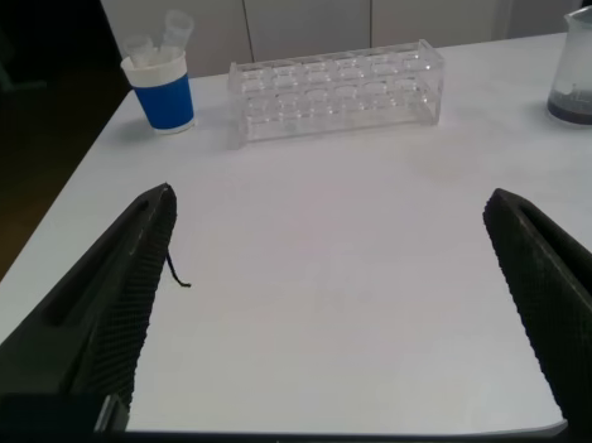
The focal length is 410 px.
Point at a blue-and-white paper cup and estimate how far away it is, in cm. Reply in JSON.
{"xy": [157, 81], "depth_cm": 48.1}
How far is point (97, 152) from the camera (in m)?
0.516
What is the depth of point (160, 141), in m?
0.518
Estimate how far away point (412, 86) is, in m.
0.456
